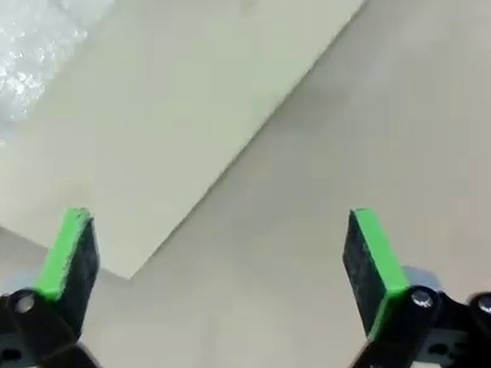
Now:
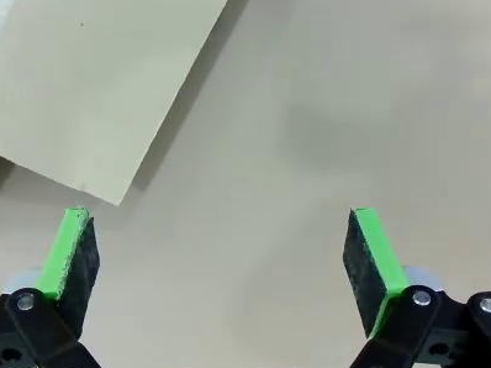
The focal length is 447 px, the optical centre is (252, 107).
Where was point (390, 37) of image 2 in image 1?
[423, 157]
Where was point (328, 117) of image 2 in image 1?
[342, 224]
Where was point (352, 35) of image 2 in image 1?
[388, 148]
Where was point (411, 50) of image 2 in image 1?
[438, 172]
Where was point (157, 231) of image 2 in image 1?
[156, 293]
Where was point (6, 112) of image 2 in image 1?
[29, 199]
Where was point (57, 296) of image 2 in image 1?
on the gripper
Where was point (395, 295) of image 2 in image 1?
on the gripper
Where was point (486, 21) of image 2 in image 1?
out of view
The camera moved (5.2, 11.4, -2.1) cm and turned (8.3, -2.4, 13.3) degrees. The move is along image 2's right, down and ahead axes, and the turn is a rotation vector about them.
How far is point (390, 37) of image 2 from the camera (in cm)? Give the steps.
Same point in image 1: (423, 157)
Lens distortion: too large to triangulate
Depth ≈ 35.9 cm
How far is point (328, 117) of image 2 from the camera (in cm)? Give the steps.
Same point in image 1: (342, 224)
Lens distortion: small
Without the rotation = (342, 224) rotated by (-8.3, 2.4, -13.3) degrees = (400, 269)
Shift in y = 269 − 117 = 152 px
Pixels from centre = 269 − 107 = 162 px
Depth = (focal length × move down − pixels from centre × move ahead) / shift = (447 × 11.4 − 162 × (-2.1)) / 152 = (5095.8 − (-340.2)) / 152 = 5436 / 152 = 35.8 cm
